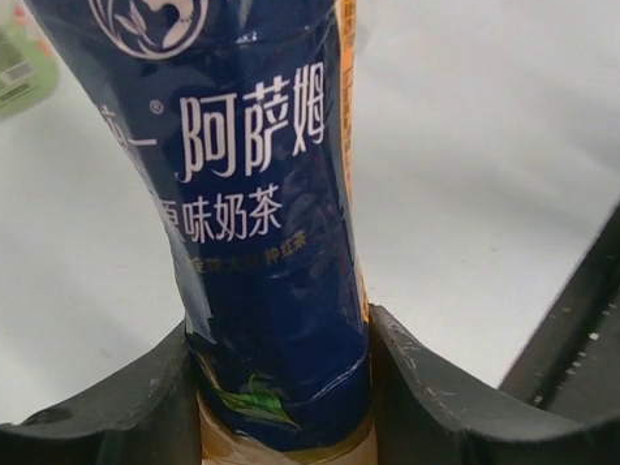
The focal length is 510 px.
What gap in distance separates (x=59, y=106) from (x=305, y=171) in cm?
43.5

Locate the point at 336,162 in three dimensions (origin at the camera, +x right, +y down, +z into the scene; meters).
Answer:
(0.005, -0.012, 0.090)

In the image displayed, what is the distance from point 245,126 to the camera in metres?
0.077

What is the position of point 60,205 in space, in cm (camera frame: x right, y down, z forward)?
(-20.4, -2.2, 41.2)

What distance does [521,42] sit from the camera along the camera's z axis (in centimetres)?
45.9

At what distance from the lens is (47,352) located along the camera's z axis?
0.368 m

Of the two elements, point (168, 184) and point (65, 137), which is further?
point (65, 137)

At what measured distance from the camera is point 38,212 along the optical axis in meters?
0.410

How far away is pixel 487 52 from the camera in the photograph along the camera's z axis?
1.494ft

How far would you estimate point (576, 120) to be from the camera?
429 mm

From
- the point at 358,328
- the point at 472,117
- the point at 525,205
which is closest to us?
the point at 358,328

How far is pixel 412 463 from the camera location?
8.8 cm

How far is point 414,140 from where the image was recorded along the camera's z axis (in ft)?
1.395

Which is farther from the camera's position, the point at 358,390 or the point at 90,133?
the point at 90,133

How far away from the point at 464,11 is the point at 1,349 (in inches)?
18.92

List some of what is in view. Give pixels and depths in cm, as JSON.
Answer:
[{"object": "tilted milk-tea bottle", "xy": [255, 202], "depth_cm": 8.4}]

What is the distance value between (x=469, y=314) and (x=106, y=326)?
27.0cm

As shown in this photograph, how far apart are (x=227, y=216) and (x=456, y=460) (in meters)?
0.050
